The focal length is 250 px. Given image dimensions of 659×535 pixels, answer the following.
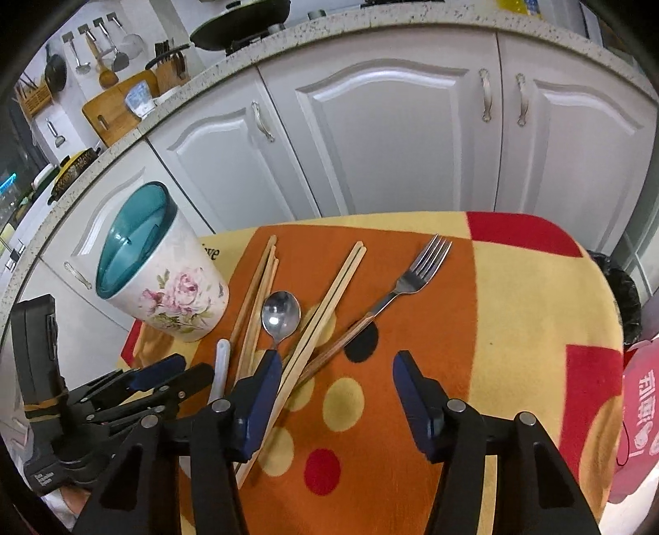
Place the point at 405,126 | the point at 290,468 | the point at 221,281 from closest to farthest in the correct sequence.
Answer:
the point at 290,468 → the point at 221,281 → the point at 405,126

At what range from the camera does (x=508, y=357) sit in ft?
0.490

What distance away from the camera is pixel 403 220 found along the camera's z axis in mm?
256

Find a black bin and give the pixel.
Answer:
(626, 296)

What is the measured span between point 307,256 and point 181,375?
0.171 metres

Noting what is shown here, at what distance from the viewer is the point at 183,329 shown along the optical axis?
0.224 metres

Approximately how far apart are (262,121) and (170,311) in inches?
18.12

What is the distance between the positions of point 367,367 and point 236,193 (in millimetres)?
671

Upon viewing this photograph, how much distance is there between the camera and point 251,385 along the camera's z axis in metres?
0.088

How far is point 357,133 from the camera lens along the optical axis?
437 millimetres

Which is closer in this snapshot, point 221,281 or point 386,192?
point 221,281

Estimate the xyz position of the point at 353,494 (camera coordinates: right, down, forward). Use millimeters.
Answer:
(14, 136, 131)

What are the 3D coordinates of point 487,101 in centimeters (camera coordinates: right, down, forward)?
(27.1, -33.3, 28.6)

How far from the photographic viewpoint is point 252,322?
0.231 meters

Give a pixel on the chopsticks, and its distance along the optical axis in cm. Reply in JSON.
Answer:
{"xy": [326, 303], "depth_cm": 21.6}

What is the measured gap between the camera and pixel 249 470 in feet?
0.507

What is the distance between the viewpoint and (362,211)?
61.8cm

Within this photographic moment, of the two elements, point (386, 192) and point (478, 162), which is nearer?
point (478, 162)

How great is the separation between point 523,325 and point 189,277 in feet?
0.935
